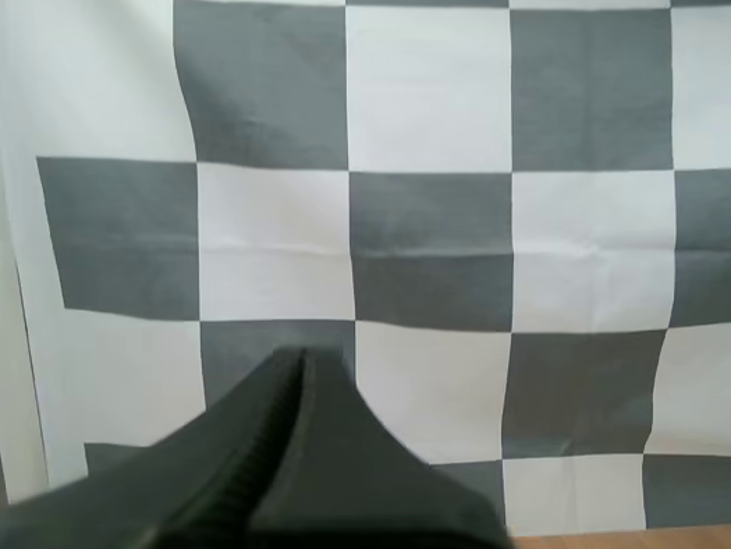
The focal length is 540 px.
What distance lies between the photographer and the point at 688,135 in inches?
19.32

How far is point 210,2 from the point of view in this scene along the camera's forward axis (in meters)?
0.472

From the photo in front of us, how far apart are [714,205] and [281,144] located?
1.329 feet

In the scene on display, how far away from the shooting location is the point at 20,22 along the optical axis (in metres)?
0.473

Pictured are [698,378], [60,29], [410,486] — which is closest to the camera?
[410,486]

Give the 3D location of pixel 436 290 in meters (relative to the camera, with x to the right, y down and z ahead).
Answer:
(0.067, 0.015, 0.515)

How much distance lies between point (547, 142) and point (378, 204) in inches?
6.53

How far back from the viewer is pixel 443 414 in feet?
1.811

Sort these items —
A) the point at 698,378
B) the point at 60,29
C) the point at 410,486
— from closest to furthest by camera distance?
the point at 410,486 → the point at 60,29 → the point at 698,378

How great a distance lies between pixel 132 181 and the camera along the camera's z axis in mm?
503

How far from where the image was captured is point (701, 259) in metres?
0.504

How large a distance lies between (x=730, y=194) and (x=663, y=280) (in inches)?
3.91

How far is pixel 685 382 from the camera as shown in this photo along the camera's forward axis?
541 millimetres

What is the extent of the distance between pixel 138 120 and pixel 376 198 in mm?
229

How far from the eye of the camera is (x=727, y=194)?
0.494 metres

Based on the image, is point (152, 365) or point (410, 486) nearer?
point (410, 486)

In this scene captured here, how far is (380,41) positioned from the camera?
0.482m

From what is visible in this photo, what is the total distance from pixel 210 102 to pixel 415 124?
0.186 m

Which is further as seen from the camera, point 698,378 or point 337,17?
point 698,378

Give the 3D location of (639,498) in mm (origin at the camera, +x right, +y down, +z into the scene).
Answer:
(293, 239, 574)

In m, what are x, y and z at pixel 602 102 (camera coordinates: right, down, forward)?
(0.217, -0.158, 0.489)

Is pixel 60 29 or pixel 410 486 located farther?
pixel 60 29

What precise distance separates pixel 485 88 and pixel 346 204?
0.541ft
